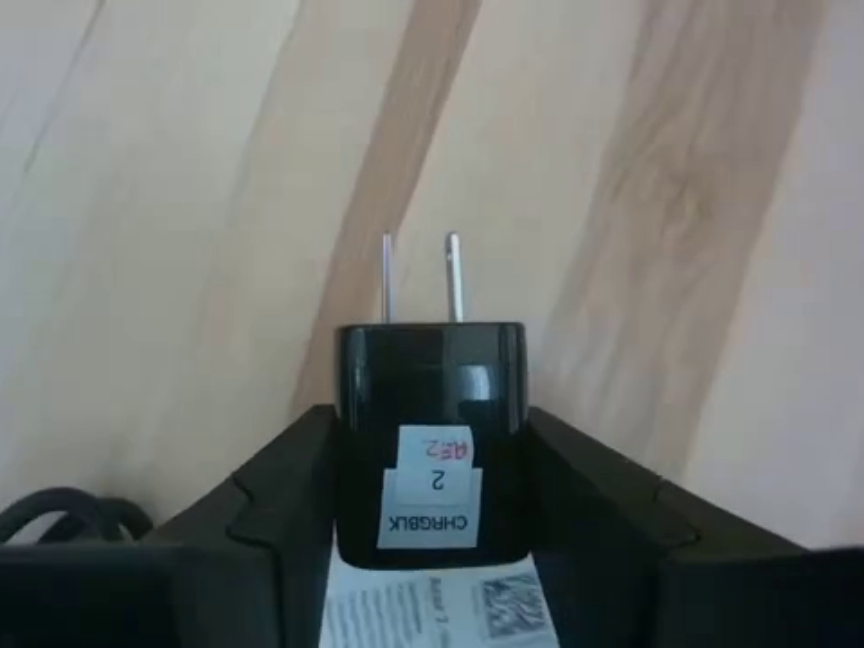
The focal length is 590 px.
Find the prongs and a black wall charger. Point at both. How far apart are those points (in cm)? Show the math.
Prongs: pixel (454, 279), depth ≈ 14.6 cm
Black wall charger: pixel (432, 423), depth ≈ 9.3 cm
Gap in the image plane ≈ 2.9 cm
Depth gap = 14.6 − 9.3 = 5.3 cm
Total distance = √(gap in the image plane² + depth gap²) = √(2.9² + 5.3²) = 6.0 cm
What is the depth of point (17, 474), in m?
0.138
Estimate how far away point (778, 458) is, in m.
0.150
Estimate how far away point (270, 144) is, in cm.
14.5
